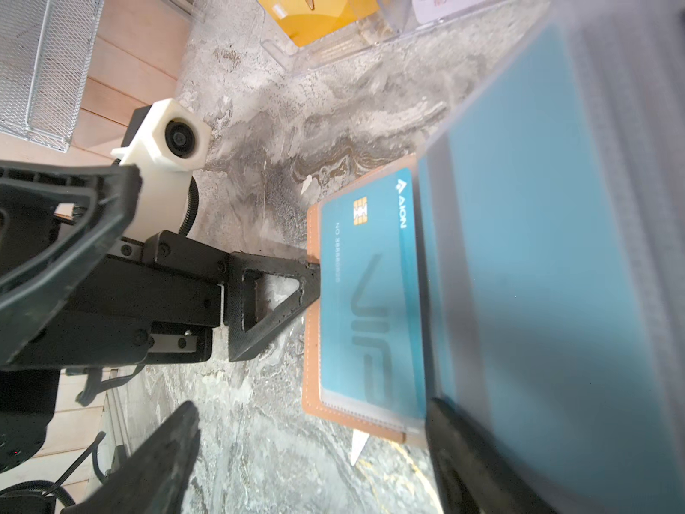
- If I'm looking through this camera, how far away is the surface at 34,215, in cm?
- 9.2cm
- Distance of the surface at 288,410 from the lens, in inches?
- 6.3in
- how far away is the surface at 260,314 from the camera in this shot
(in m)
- 0.193m
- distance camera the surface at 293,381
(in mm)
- 162mm
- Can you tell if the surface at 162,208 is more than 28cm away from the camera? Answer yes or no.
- No
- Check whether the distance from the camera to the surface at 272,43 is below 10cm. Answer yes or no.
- No
